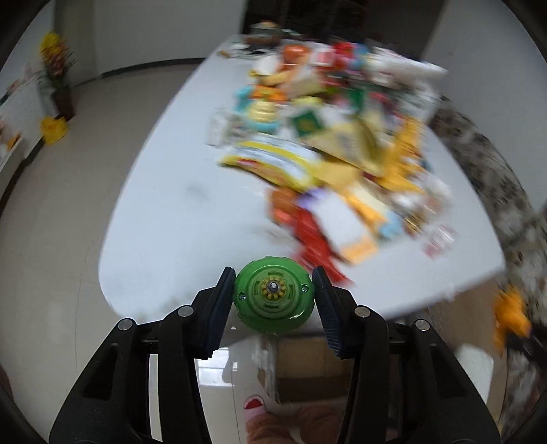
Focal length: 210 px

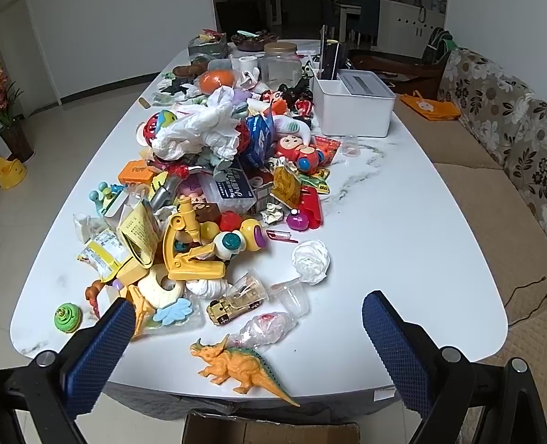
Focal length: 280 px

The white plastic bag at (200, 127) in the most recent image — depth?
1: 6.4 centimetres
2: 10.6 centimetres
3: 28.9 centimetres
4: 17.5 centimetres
3: 28.9 centimetres
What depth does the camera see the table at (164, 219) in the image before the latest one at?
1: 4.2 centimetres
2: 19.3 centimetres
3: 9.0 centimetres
2: 19.3 centimetres
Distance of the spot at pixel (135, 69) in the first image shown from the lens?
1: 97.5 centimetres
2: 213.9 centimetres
2: 213.9 centimetres
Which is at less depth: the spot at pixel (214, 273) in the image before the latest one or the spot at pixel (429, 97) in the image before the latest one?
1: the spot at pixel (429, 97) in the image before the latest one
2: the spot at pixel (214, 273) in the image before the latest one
2: the spot at pixel (214, 273) in the image before the latest one
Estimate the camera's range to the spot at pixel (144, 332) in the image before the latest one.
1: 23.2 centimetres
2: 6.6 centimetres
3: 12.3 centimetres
2: 6.6 centimetres
